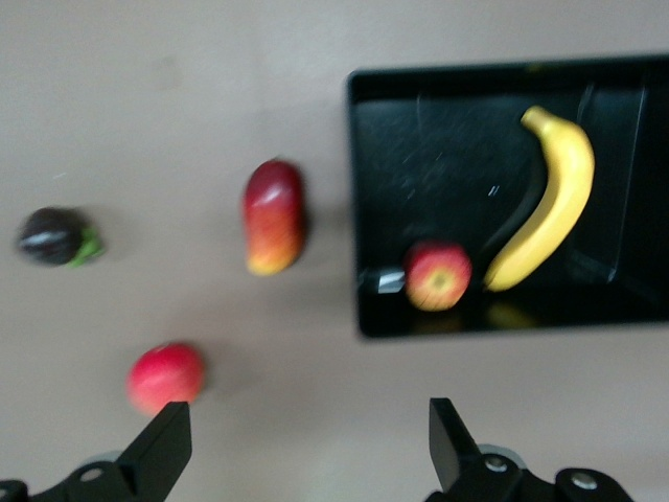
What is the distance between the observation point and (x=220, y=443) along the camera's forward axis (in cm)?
54.1

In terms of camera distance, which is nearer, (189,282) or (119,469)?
(119,469)

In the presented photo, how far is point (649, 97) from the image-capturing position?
41.2 centimetres

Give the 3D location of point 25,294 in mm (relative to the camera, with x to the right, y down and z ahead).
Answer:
(-371, 46, 477)

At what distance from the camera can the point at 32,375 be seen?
1.671ft

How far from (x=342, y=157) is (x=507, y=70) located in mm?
175

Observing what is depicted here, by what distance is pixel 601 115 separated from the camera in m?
0.42

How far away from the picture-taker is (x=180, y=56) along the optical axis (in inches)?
15.84

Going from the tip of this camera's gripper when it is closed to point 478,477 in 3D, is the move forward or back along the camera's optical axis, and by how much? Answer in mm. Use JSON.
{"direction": "back", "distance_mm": 65}

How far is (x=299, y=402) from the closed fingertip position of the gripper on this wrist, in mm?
381

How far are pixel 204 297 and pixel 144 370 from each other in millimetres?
101

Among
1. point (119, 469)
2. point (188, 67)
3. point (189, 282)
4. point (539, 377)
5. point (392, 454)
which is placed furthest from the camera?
point (392, 454)

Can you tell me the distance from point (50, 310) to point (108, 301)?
73mm

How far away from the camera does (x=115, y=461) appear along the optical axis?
0.373 ft

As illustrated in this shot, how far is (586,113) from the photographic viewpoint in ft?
1.38

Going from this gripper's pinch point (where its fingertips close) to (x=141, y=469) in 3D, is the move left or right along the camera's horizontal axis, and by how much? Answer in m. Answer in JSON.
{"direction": "left", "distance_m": 0.046}

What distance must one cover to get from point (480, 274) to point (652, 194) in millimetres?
193

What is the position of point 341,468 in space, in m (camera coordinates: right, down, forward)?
(0.005, 0.292, 0.554)

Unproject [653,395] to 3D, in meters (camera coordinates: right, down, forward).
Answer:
(0.409, 0.182, 0.521)

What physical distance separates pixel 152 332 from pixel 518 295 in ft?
1.42

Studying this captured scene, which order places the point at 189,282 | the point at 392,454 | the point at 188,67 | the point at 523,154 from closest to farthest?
the point at 188,67, the point at 523,154, the point at 189,282, the point at 392,454

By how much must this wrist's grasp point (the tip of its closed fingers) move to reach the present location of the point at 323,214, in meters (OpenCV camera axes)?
(-0.005, -0.107, 0.286)

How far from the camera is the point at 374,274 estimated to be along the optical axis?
471 millimetres

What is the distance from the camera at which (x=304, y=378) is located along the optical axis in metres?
0.51

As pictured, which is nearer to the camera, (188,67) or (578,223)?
(188,67)

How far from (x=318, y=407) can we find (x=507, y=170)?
367mm

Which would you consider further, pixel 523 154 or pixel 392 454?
pixel 392 454
